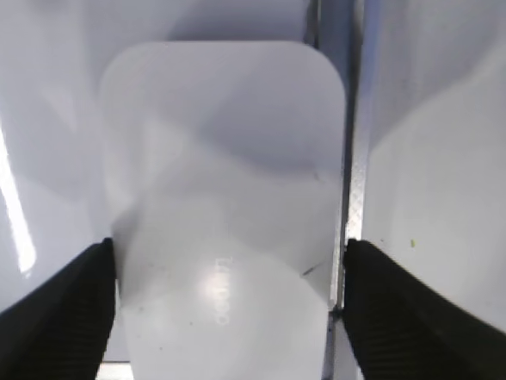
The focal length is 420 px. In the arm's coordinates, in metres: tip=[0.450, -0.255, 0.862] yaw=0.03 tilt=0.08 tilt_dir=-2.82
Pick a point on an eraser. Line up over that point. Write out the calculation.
Eraser: at (223, 197)
Going straight down, the gripper lands at: (228, 269)
Offset right in the image ≈ -0.001 m
Offset up in the image ≈ 0.022 m
Image right, in the arm's axes = (cos(yaw), sin(yaw)) = (cos(0.03), sin(0.03)) = (1.000, 0.030)
Image up, in the arm's axes = (-sin(yaw), cos(yaw)) = (-0.030, 1.000)
Move = offset right × image right + offset up × image up = -0.001 × (1.000, 0.030) + 0.022 × (-0.030, 1.000) = (-0.002, 0.022) m
Goal = tip + move = (0.450, -0.255) + (-0.002, 0.022) = (0.448, -0.233) m
Length of the move = √((-0.002)² + 0.022²) = 0.022 m
Lined up already (within 0.02 m)? 0.022 ≥ 0.02, so no
